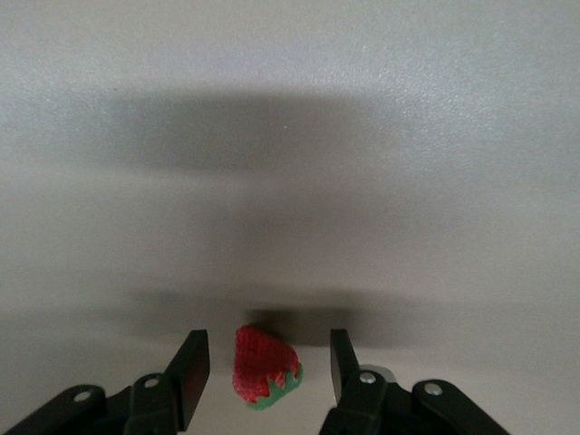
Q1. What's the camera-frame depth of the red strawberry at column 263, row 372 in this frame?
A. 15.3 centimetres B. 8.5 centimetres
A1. A

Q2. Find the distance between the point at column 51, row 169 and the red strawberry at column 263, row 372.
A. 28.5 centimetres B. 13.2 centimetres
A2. B

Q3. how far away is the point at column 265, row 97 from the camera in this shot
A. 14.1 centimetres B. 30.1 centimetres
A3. A

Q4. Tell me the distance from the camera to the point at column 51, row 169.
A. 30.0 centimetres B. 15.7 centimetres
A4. B

